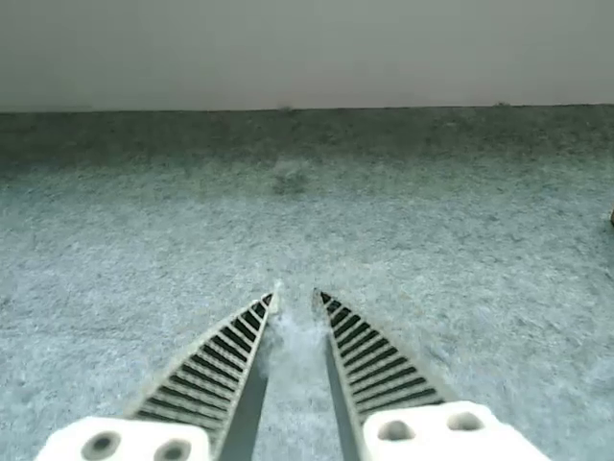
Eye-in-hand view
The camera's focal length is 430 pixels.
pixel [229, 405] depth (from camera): 9 cm.
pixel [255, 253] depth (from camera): 34 cm.
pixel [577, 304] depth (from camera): 30 cm.
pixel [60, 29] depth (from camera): 45 cm.
